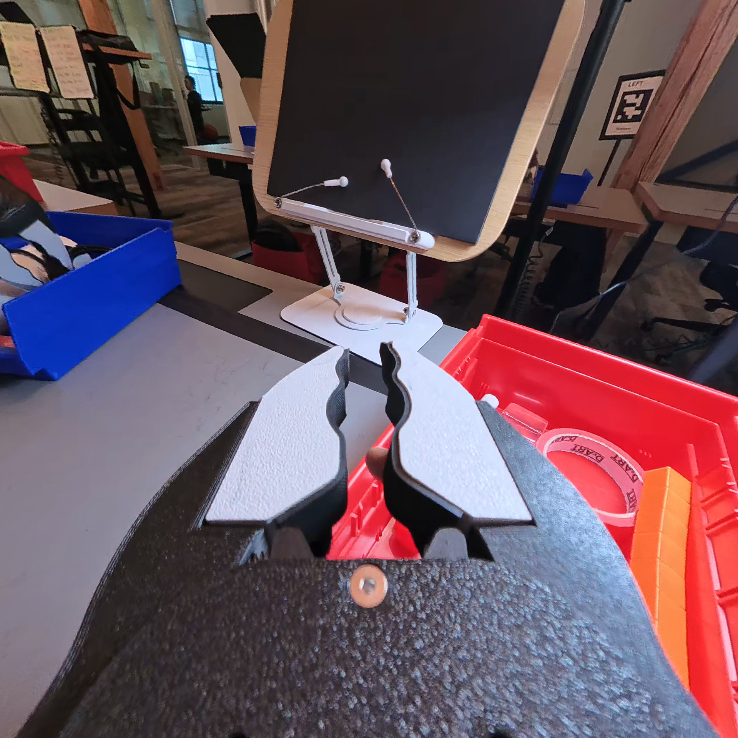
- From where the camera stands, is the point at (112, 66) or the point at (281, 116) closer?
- the point at (281, 116)
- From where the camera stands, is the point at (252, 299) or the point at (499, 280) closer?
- the point at (252, 299)
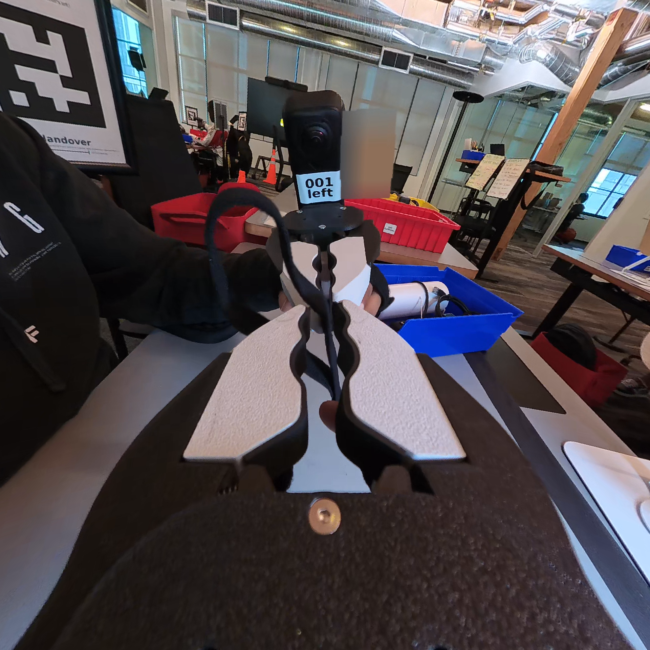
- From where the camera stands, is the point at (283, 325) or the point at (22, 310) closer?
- the point at (283, 325)
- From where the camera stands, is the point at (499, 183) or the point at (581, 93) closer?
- the point at (499, 183)
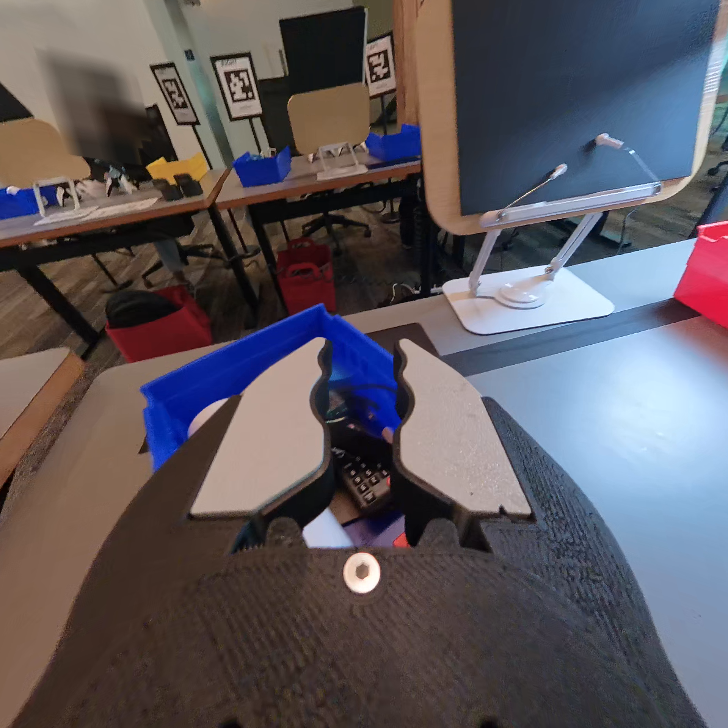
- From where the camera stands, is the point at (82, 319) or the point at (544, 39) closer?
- the point at (544, 39)
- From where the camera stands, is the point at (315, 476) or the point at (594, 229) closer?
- the point at (315, 476)
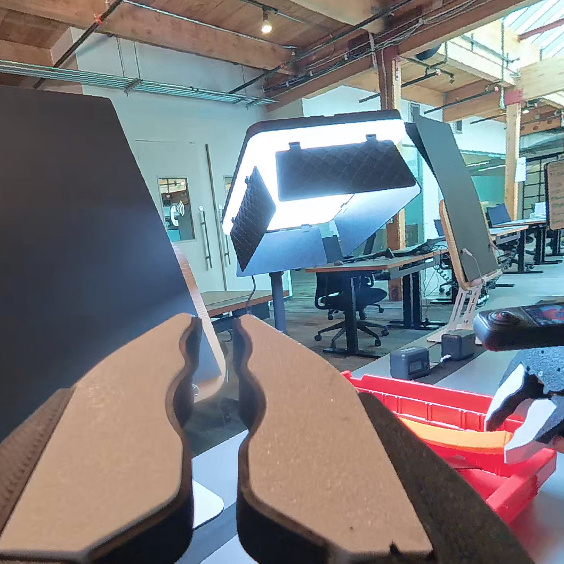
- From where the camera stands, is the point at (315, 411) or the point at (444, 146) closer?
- the point at (315, 411)
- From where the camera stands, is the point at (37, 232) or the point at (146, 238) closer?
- the point at (37, 232)
